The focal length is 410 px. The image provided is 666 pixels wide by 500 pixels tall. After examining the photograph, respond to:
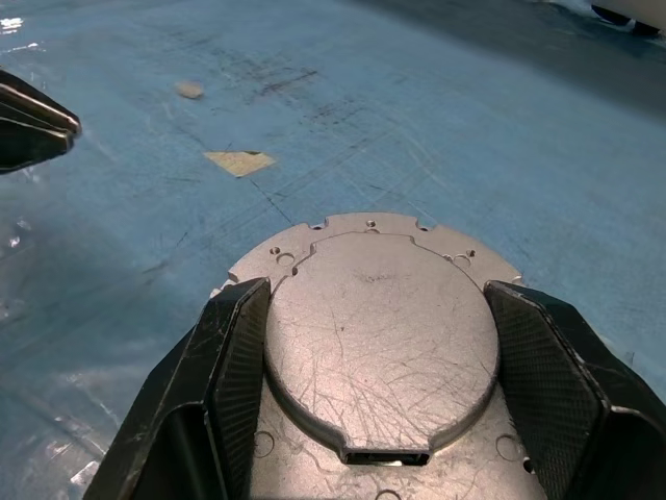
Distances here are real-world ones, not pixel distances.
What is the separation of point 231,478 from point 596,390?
0.199 ft

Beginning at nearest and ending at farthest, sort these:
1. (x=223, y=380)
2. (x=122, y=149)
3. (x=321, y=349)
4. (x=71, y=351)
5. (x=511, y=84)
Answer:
1. (x=223, y=380)
2. (x=321, y=349)
3. (x=71, y=351)
4. (x=122, y=149)
5. (x=511, y=84)

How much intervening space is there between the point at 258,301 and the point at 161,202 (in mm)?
114

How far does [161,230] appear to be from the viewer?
173 millimetres

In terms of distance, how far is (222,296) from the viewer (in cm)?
8.9

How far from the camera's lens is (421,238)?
121 millimetres

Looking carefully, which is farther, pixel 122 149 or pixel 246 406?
pixel 122 149

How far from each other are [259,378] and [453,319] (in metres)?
0.05

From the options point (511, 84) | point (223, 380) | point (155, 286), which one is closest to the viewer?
point (223, 380)

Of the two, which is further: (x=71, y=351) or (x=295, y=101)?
(x=295, y=101)

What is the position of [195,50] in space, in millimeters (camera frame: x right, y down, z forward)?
(-98, -150, 302)

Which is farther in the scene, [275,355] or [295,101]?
[295,101]

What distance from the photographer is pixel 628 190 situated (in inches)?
9.48

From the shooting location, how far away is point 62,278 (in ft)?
0.50

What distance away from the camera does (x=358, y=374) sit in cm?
8.6

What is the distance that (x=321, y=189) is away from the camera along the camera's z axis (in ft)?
0.68

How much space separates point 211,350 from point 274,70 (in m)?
0.27

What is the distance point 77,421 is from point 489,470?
0.11 m

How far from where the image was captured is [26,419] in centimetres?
11.8

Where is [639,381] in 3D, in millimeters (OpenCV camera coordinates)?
(49, 20, 64)

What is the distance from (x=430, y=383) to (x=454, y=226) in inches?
5.02

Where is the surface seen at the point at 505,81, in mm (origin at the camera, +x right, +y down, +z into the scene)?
(144, -139, 330)

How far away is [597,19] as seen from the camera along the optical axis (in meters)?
0.50
